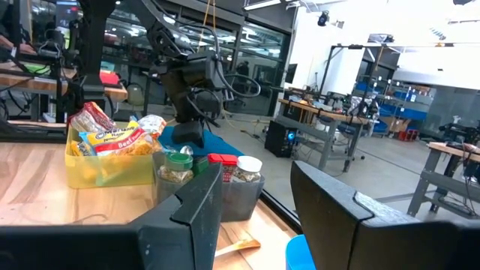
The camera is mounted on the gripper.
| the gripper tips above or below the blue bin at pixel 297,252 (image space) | Above. |
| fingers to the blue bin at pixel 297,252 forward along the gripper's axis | 16.7 cm. |
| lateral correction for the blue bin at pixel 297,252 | Right: 7.2 cm. |
